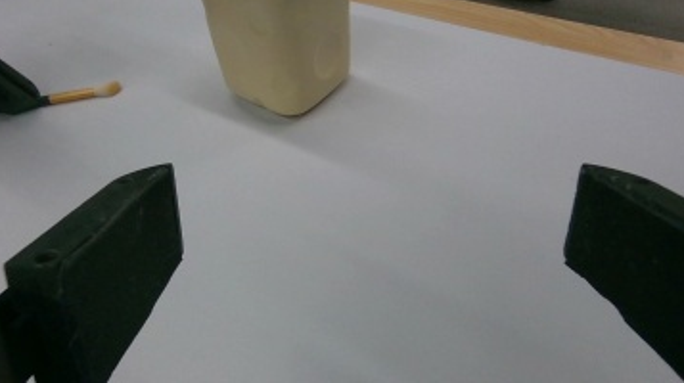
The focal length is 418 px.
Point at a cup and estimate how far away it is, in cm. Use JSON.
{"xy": [276, 13], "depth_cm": 24.5}
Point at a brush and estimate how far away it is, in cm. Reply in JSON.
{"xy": [73, 96], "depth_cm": 34.0}
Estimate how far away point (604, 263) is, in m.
0.084
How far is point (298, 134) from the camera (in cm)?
29.8
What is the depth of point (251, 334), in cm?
19.7
